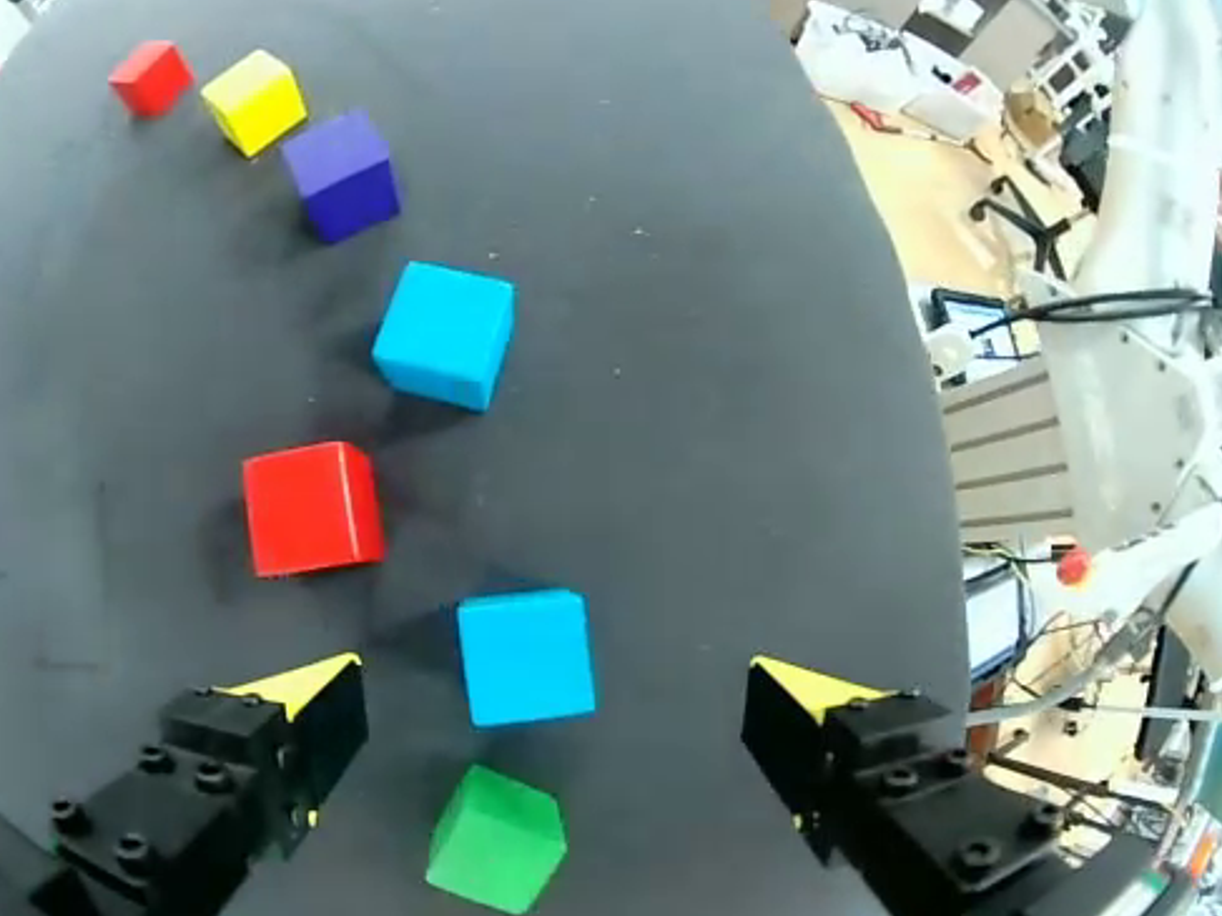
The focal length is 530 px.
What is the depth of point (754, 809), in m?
0.148
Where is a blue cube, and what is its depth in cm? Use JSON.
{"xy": [528, 658], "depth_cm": 12.2}
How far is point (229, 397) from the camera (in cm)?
15.1
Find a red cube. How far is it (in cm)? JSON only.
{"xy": [312, 508], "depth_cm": 12.1}
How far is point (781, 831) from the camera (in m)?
0.148
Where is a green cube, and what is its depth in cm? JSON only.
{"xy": [495, 839], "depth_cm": 11.3}
